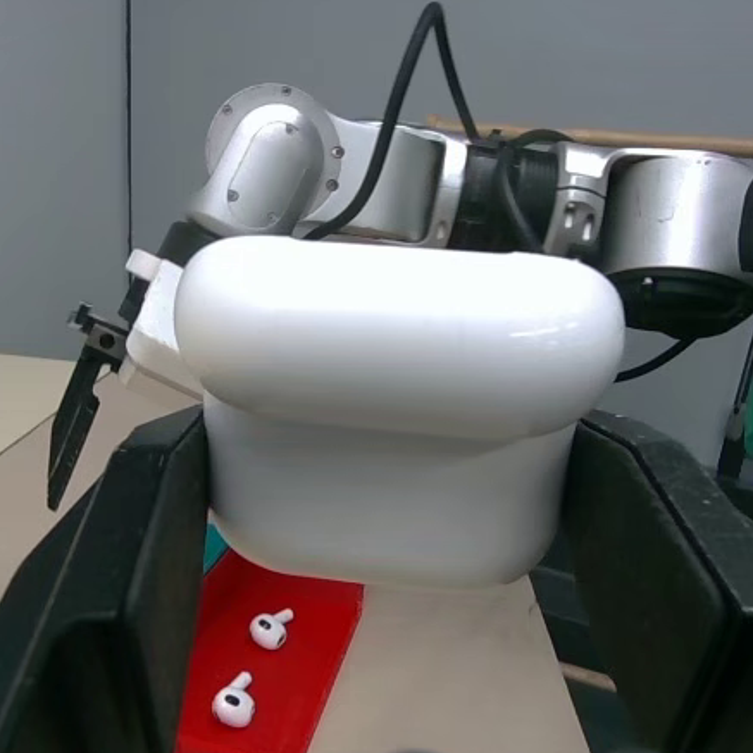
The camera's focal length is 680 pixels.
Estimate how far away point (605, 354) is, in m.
0.076
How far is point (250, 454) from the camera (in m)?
0.091
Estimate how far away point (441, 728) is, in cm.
29.3
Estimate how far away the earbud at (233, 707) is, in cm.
28.9
